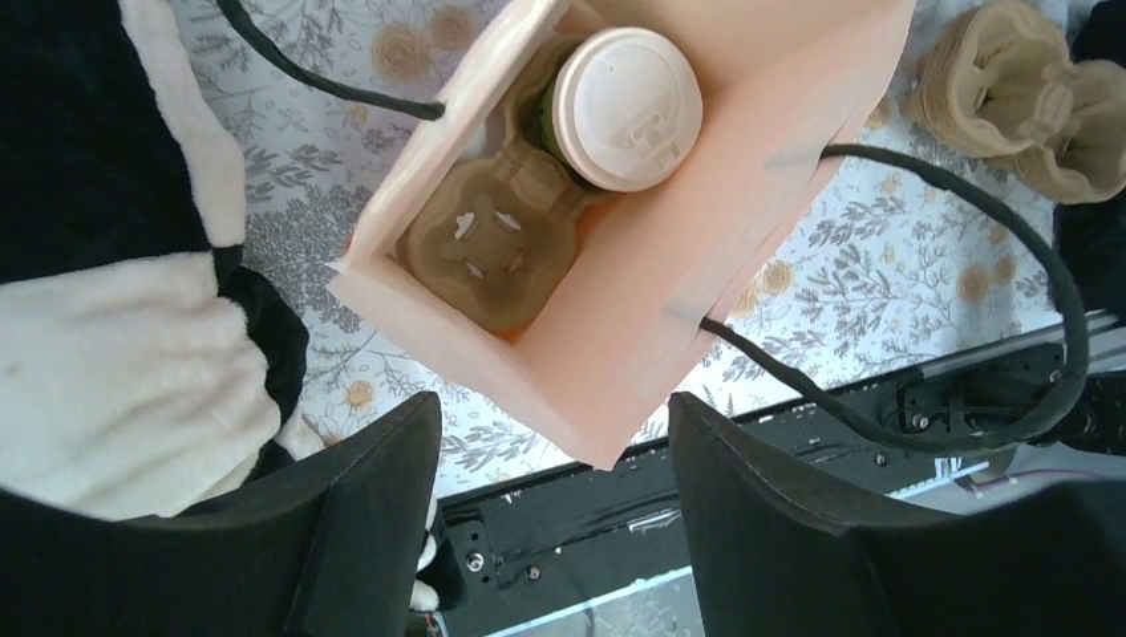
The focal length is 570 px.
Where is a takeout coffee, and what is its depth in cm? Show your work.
Position in the image: (627, 90)
Opposite edges: (575, 170), (676, 48)
Span in pixels = sqrt((676 - 575)^2 + (170 - 48)^2) = 158 px
Physical span ≈ 8.8 cm
Depth = focal length * physical span / span in pixels = 570 * 8.8 / 158 = 31.7 cm
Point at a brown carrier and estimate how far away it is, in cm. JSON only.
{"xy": [485, 244], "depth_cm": 41.1}
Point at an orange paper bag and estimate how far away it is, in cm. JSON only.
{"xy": [744, 171], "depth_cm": 26.0}
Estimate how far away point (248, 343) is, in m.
0.34
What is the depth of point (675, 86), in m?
0.33
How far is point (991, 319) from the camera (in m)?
0.57
